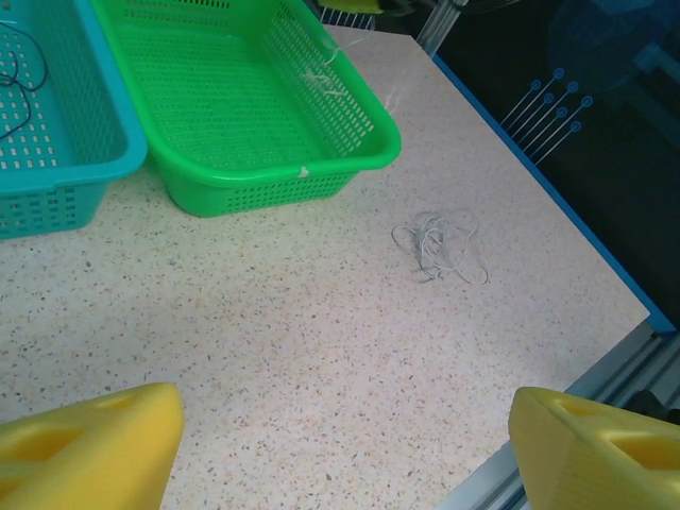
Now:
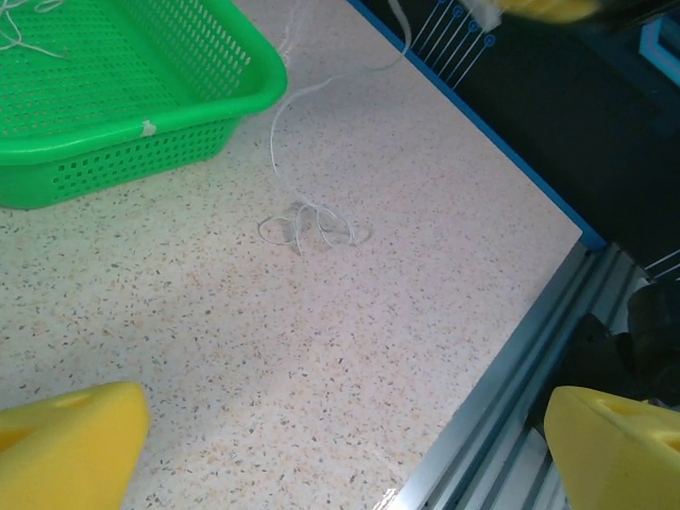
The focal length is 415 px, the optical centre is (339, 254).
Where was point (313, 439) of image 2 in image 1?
[382, 434]
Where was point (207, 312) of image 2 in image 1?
[313, 316]
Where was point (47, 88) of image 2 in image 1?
[220, 131]
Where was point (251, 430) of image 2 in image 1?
[336, 414]
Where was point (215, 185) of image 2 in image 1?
[328, 219]
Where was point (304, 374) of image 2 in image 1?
[380, 381]
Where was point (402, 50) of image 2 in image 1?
[492, 125]
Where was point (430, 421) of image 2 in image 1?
[481, 446]
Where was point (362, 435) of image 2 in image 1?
[422, 441]
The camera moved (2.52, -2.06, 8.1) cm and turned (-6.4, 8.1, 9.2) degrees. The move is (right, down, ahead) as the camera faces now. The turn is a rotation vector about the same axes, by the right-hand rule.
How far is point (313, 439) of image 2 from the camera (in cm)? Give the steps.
Match in image 1: (382, 434)
Lens distortion: small
With the camera's turn undone = (382, 434) rotated by (6.4, -8.1, -9.2) degrees = (346, 376)
Disparity in y = 376 − 439 = -63 px
Pixels from centre = 376 − 254 = 122 px
Depth = (focal length × move down − pixels from centre × move ahead) ÷ disparity = (415 × (-2.06) − 122 × 8.1) ÷ (-63) = (-854.9 − 988.2) ÷ (-63) = -1843.1 ÷ (-63) = 29.3 cm
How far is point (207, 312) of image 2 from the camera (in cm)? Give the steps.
Match in image 1: (313, 316)
Lens distortion: small
With the camera's turn undone = (313, 316) rotated by (6.4, -8.1, -9.2) degrees = (261, 278)
Disparity in x = 261 − 207 = 54 px
Pixels from centre = 261 − 339 = -78 px
Depth = (focal length × move right − pixels from centre × move ahead) ÷ disparity = (415 × 2.52 − (-78) × 8.1) ÷ 54 = (1045.8 − (-631.8)) ÷ 54 = 1677.6 ÷ 54 = 31.1 cm
